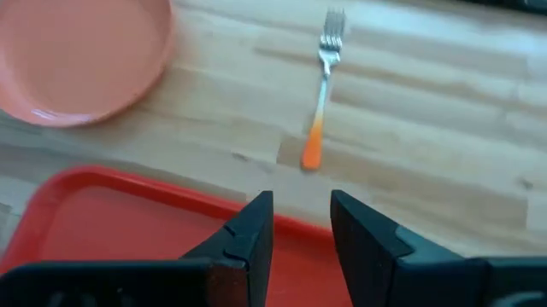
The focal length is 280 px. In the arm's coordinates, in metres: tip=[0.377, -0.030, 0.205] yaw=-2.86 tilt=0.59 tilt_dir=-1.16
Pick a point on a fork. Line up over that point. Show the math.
Fork: at (331, 37)
Spot straight below the gripper: (303, 212)
Offset right in the picture ≈ 0.041 m
Offset up in the picture ≈ 0.227 m
Picture right, in the arm's axes = (cos(yaw), sin(yaw)) = (cos(-2.86), sin(-2.86)) = (-0.961, -0.278)
Picture up, in the arm's axes = (-sin(yaw), cos(yaw)) = (0.278, -0.961)
Move = offset right * picture right + offset up * picture up = 0.041 * (-0.961, -0.278) + 0.227 * (0.278, -0.961) = (0.024, -0.230) m
Target = tip + move = (0.377, -0.030) + (0.024, -0.230) = (0.401, -0.260) m
Length of the move = sqrt(0.024^2 + (-0.230)^2) = 0.231 m
Lined up already (within 0.02 m)? 0.231 >= 0.02, so no
